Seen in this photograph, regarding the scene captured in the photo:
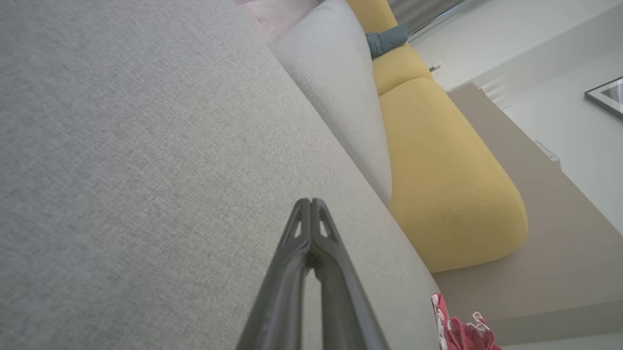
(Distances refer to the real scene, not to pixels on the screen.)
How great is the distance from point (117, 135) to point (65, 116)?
0.025m

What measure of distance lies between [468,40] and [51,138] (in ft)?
9.220

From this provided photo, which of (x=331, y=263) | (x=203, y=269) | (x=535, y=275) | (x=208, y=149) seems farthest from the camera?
(x=535, y=275)

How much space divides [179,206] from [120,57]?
0.109 meters

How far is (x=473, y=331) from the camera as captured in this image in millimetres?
442

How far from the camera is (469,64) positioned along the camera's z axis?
1862mm

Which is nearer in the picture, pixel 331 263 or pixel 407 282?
pixel 331 263

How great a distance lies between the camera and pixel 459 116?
1.088 meters

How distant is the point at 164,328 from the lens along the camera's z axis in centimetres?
12.4

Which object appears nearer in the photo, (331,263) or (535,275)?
(331,263)

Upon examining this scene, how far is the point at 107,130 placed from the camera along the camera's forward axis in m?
0.137

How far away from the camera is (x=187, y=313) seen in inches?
5.34

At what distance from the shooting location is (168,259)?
0.450 ft

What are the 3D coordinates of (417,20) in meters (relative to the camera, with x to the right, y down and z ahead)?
(1.365, -2.001, 3.161)

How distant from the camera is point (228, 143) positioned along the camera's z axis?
20.8cm

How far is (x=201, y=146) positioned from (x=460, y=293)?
0.961m

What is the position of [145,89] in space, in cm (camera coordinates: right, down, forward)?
(-11.5, -6.0, 16.7)

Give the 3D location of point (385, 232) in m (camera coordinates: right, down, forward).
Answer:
(0.133, 0.104, 0.433)

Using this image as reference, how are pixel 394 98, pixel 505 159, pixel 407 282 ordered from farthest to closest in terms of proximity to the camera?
pixel 394 98, pixel 505 159, pixel 407 282

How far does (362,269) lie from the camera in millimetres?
305

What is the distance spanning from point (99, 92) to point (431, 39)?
3318 millimetres

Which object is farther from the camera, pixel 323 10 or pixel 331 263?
pixel 323 10

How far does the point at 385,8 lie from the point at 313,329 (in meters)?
2.876
